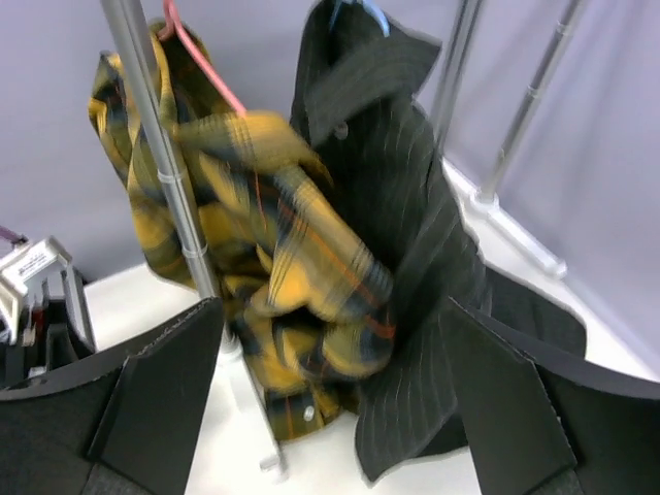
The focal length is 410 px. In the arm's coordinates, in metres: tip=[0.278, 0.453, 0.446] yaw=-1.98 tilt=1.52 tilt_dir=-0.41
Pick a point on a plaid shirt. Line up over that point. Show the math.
Plaid shirt: pixel (305, 291)
Where the gripper would land: (325, 481)
Offset right in the picture ≈ -0.015 m
Offset up in the picture ≈ 0.067 m
Picture right, in the arm's axes = (cos(yaw), sin(yaw)) = (cos(-1.98), sin(-1.98)) = (-0.398, -0.917)
Picture up, in the arm's axes = (-sin(yaw), cos(yaw)) = (0.917, -0.398)
Move = offset right × picture right + offset up × picture up = -0.015 × (-0.398, -0.917) + 0.067 × (0.917, -0.398) = (0.067, -0.013) m
New position = tip + move = (0.278, 0.453) + (0.067, -0.013) = (0.345, 0.440) m
Distance to move = √(0.067² + (-0.013)²) = 0.068 m
Lined up before the move (within 0.02 m)? 0.068 ≥ 0.02, so no
